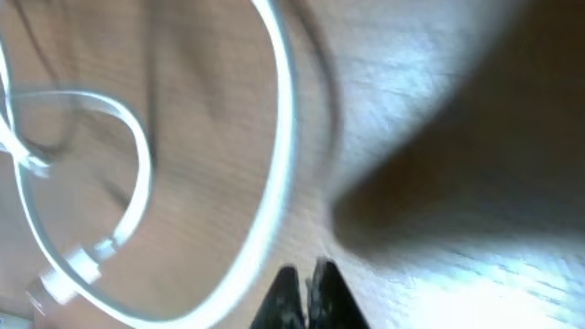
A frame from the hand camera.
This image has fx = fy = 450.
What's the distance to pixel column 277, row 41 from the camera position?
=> Estimated at 8.4 centimeters.
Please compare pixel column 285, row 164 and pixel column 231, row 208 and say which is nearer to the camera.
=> Pixel column 285, row 164, I think.
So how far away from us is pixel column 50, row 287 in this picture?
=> Its depth is about 27.2 centimeters.
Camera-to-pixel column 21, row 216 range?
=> 23.7 centimeters, roughly.
